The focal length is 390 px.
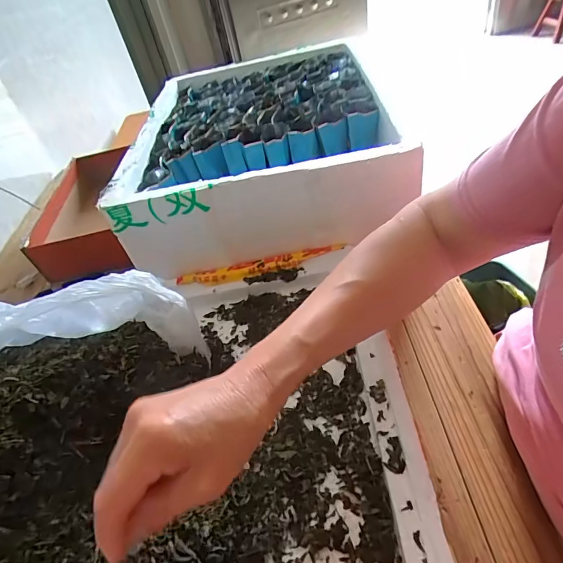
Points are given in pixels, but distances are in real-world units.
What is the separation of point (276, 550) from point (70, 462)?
0.194 meters

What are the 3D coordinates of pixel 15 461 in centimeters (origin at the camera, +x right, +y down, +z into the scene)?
(-21.6, 14.6, 31.9)

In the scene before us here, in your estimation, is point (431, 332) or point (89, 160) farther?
point (89, 160)

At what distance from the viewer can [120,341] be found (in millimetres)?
405

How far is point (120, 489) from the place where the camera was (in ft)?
0.662

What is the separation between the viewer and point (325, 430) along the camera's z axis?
14.10 inches

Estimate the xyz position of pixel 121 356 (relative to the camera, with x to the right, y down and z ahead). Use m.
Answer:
(-0.160, 0.075, 0.391)

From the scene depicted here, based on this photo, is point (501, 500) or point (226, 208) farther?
point (226, 208)

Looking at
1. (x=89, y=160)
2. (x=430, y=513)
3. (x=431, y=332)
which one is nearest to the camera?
(x=430, y=513)

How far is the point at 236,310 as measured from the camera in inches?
19.14

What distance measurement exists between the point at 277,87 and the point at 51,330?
0.547m

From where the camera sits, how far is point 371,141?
22.53 inches

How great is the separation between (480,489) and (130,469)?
0.279 m

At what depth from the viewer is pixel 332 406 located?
0.370 m

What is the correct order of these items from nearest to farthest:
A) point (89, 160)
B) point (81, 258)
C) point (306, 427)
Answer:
point (306, 427) < point (81, 258) < point (89, 160)

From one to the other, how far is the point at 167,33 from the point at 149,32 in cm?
15.3

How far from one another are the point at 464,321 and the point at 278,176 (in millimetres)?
263

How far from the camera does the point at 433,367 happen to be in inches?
15.99

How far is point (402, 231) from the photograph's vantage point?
1.057 feet

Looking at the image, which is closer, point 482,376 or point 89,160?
point 482,376

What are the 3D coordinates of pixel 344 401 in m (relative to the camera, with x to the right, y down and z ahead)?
(0.060, 0.113, 0.370)

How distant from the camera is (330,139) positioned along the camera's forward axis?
0.547 meters

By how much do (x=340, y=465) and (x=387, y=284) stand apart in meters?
0.159
